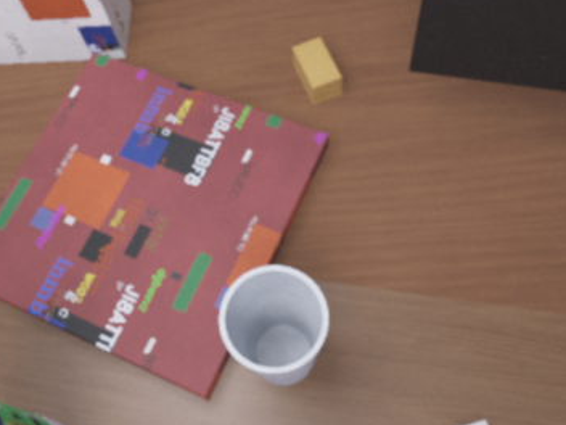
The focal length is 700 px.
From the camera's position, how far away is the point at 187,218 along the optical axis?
21.77 inches

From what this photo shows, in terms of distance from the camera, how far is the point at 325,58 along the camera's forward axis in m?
0.594

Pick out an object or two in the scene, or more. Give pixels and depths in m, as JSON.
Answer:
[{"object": "cup", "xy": [274, 322], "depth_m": 0.525}, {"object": "box", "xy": [145, 218], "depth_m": 0.555}]

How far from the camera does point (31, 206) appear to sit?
564mm

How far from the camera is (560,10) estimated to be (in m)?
0.418

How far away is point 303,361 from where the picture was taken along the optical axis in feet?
1.377

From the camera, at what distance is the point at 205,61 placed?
0.635m

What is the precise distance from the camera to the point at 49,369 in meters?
0.533

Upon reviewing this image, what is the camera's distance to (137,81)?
23.84 inches
